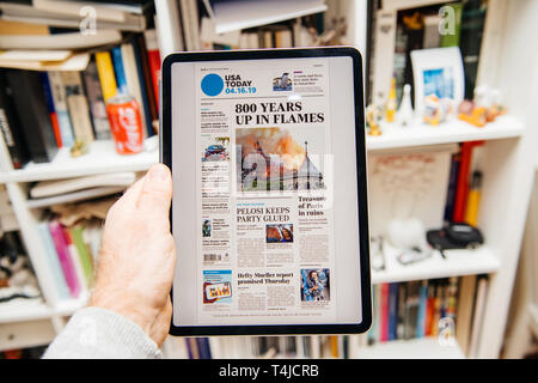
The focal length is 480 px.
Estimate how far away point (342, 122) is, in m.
0.44
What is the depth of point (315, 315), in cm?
44.6
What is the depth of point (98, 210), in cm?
63.0
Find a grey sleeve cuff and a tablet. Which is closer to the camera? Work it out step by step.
Grey sleeve cuff: at (102, 338), depth ~ 38.4 cm
Tablet: at (268, 192), depth ~ 44.2 cm
Compare the depths: 38.4 < 44.2
Closer: grey sleeve cuff
